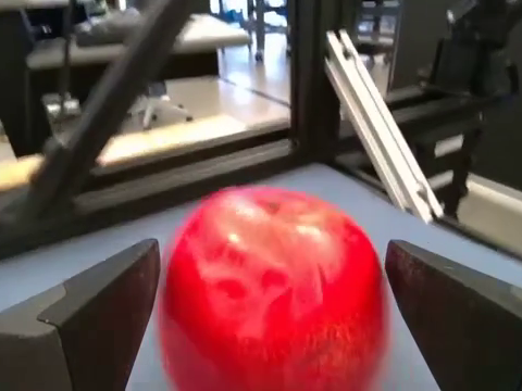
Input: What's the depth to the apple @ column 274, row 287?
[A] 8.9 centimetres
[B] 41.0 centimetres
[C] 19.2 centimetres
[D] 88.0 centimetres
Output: A
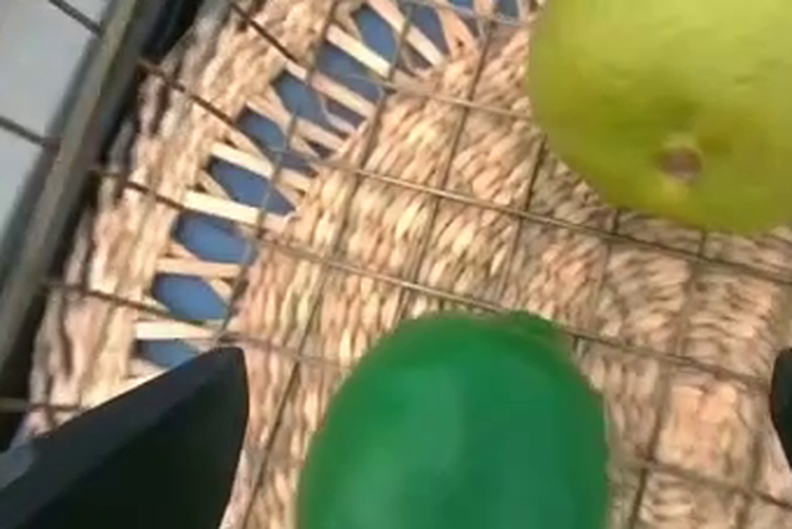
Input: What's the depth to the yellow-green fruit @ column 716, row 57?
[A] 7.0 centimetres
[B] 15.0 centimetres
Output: B
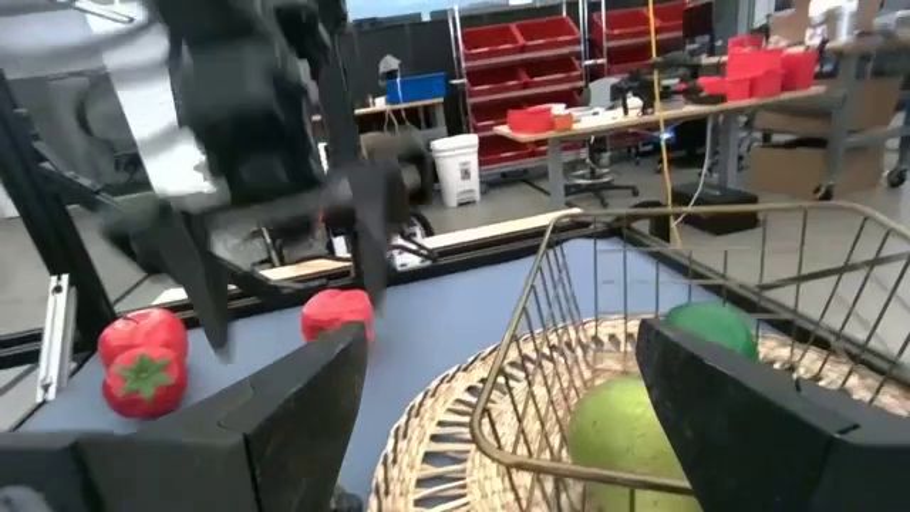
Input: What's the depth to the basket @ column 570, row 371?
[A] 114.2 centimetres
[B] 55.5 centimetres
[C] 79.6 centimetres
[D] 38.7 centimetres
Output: D
